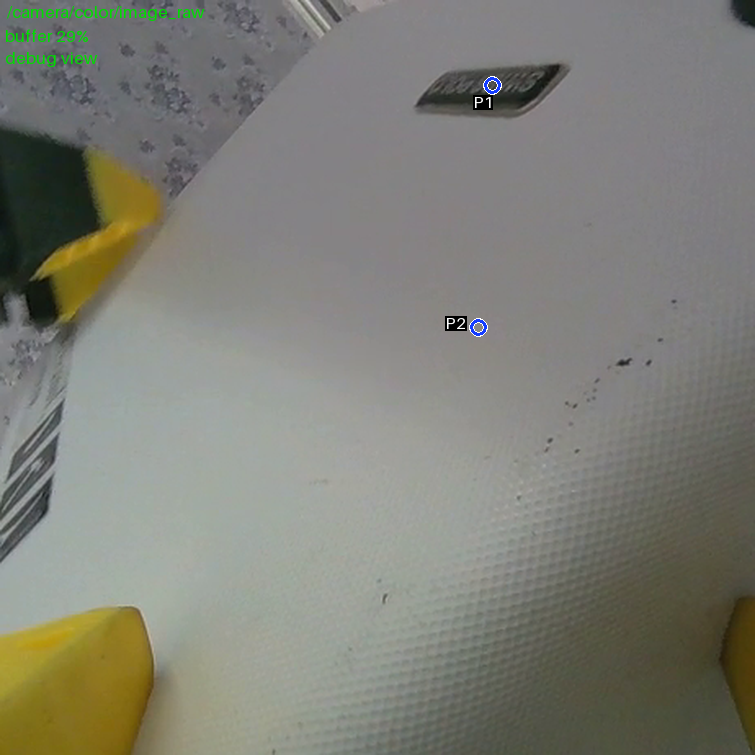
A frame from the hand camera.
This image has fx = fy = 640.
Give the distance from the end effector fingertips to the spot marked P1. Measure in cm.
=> Around 13.1 cm to the spot marked P1.
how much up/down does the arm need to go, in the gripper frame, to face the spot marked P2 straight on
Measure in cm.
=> Approximately 3.7 cm up.
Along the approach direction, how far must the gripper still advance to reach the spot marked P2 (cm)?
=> The spot marked P2 is 2.8 cm ahead.
